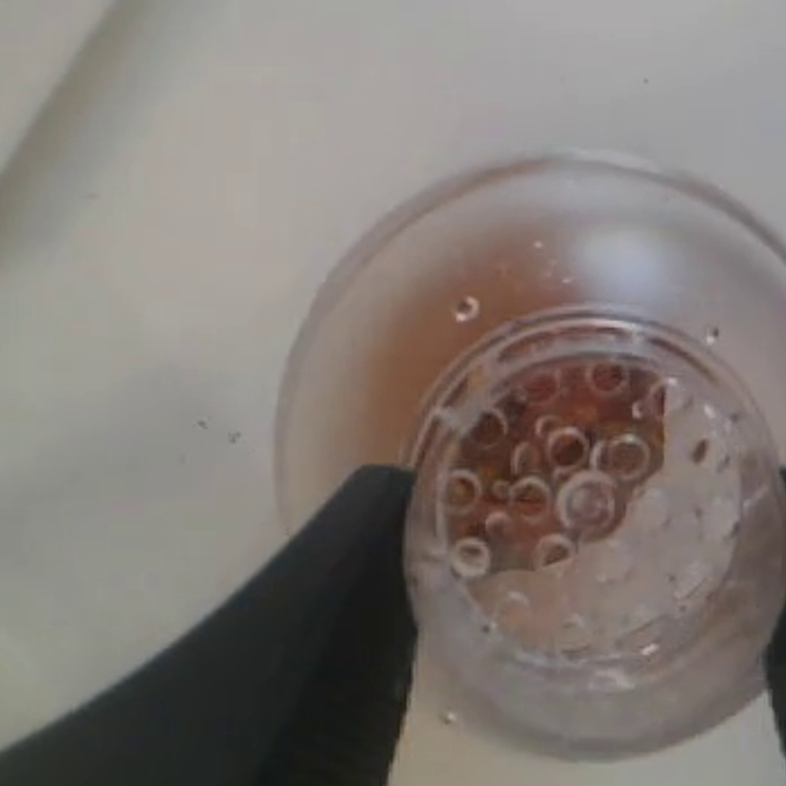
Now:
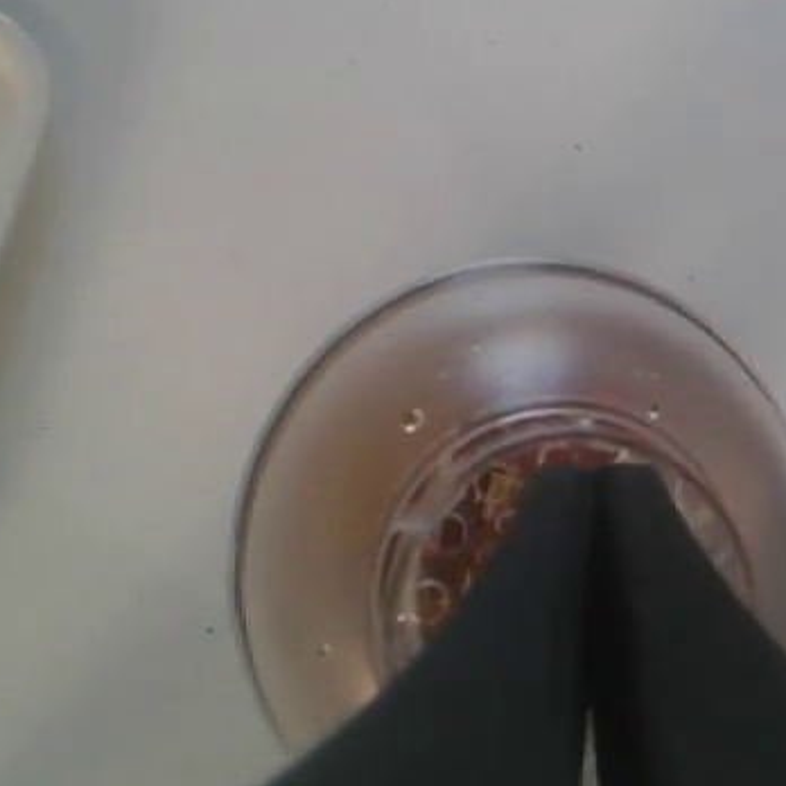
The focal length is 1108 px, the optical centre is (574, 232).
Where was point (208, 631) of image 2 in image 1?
[207, 423]
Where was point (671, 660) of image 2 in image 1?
on the gripper
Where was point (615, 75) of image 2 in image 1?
[701, 25]
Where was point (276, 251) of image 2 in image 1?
[355, 96]
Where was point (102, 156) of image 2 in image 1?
out of view
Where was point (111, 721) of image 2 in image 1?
[97, 482]
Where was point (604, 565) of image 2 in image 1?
on the gripper
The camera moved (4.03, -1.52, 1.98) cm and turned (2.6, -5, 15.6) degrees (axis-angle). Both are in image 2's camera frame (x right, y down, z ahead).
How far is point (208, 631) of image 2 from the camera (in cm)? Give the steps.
In image 1: (207, 423)
Lens distortion: small
Corrected for the turn = (207, 423) rotated by (-2.6, 5, -15.6) degrees = (377, 548)
Shift in x = 377 - 208 = 169 px
Pixels from centre = 377 - 574 = -197 px
Depth = (focal length * move right - pixels from centre * move ahead) / shift = (1108 * 4.03 - (-197) * 1.98) / 169 = (4465.24 - (-390.06)) / 169 = 4855.3 / 169 = 28.7 cm
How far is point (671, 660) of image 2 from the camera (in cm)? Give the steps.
In image 1: it moves with the camera, so can't triangulate
Estimated depth ~ 7.8 cm
